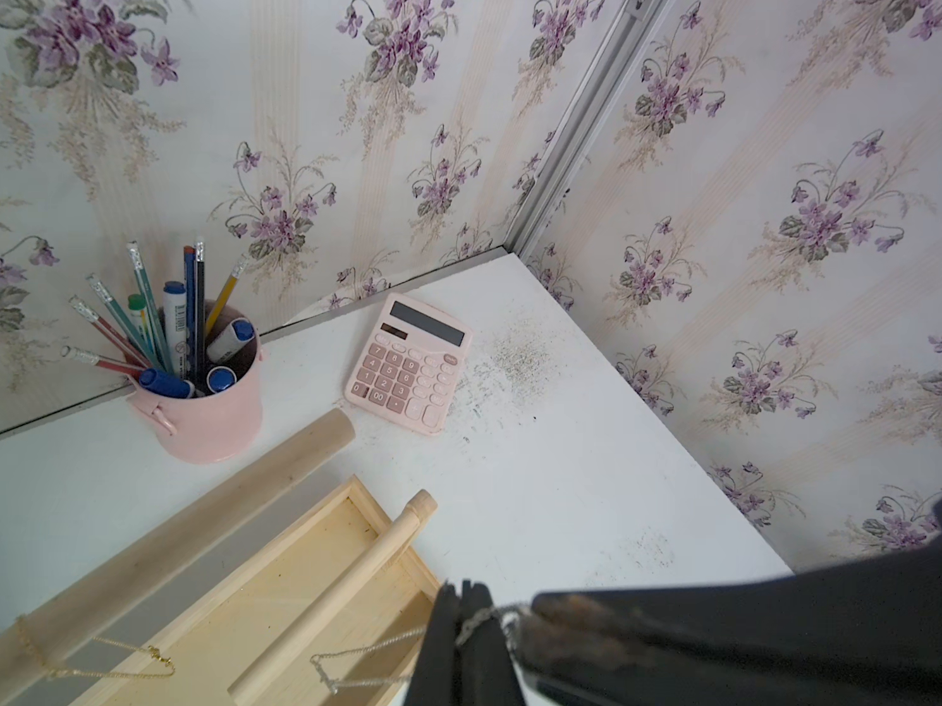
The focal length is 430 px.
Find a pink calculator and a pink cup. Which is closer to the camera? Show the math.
Pink calculator: at (403, 380), depth ≈ 50.3 cm
Pink cup: at (205, 427), depth ≈ 34.9 cm
Depths: 34.9 < 50.3
Closer: pink cup
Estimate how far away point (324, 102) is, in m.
0.370
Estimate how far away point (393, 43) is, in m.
0.372
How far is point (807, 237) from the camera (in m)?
0.500
